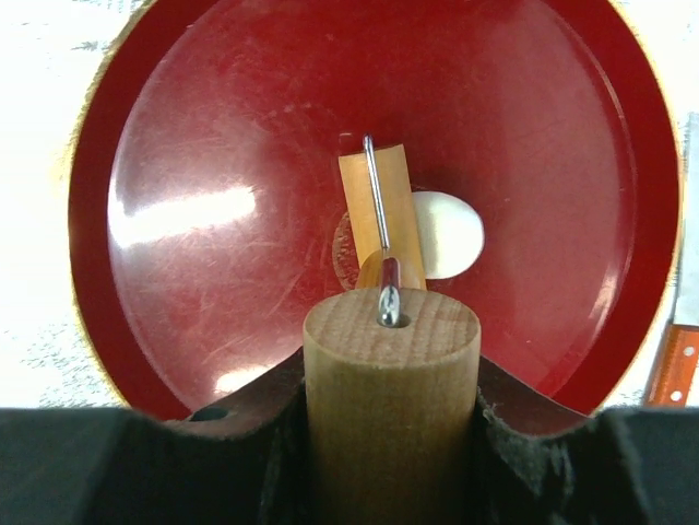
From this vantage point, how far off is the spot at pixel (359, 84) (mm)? 225 millimeters
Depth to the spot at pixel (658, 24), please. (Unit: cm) 23.6 centimeters
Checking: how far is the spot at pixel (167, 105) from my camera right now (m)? 0.219 meters
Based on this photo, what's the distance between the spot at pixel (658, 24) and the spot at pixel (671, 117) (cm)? 5.6 centimeters
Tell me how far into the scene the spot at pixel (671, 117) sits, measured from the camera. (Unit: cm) 22.3 centimeters
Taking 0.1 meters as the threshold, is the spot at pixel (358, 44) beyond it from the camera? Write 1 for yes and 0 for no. 1
